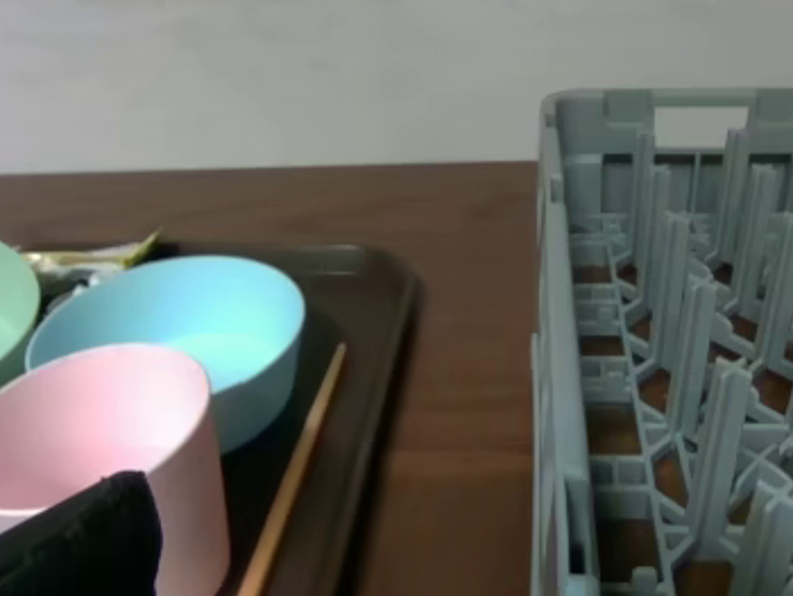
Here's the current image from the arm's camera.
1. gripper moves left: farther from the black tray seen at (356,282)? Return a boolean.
False
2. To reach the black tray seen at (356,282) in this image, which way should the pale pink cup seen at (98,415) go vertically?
Up
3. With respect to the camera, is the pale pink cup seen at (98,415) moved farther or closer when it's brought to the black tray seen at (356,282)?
Farther
